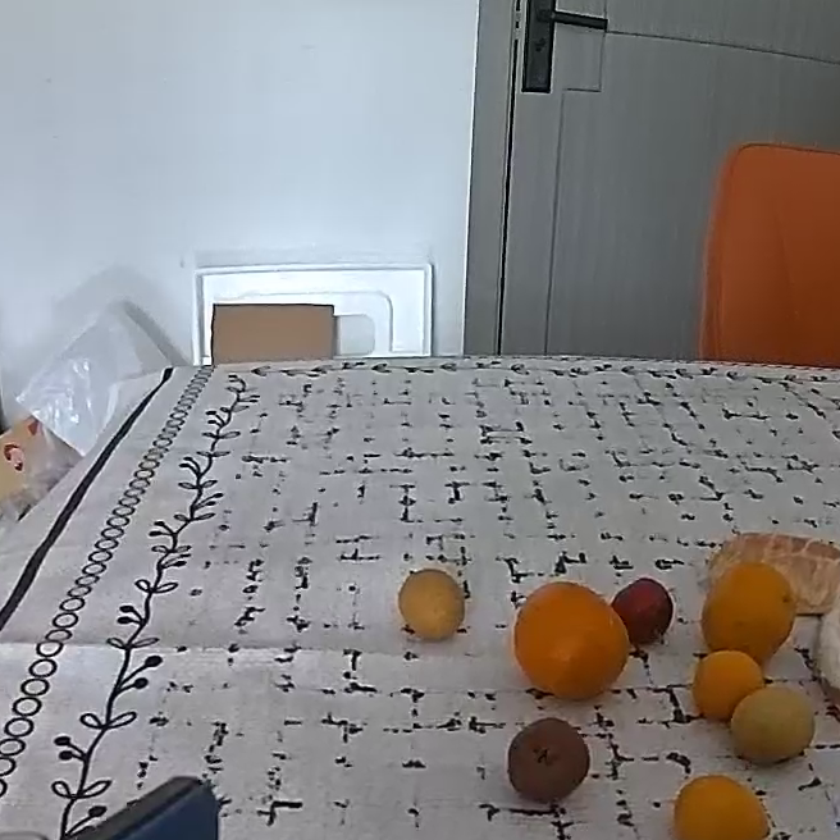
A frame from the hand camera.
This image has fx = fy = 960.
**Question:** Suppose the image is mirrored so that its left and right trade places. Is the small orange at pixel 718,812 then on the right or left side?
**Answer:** Left.

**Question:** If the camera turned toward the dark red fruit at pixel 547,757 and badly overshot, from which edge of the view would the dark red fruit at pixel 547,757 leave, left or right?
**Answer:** Left.

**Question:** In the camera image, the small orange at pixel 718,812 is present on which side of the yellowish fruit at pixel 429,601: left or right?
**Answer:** Right.

